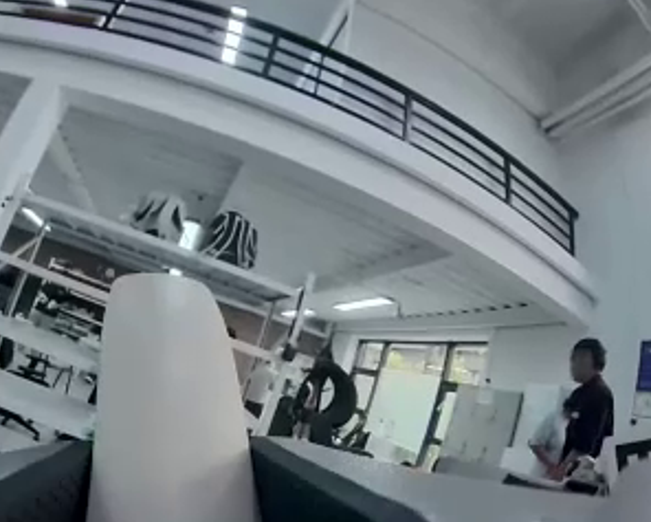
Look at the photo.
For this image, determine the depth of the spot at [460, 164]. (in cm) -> 319.1 cm.
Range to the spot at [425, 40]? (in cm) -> 366.6 cm.
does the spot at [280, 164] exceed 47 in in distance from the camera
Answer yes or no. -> Yes.
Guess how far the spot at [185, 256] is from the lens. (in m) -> 1.832 m.
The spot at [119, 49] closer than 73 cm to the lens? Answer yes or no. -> No.
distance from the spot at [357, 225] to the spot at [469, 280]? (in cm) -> 142.9 cm.
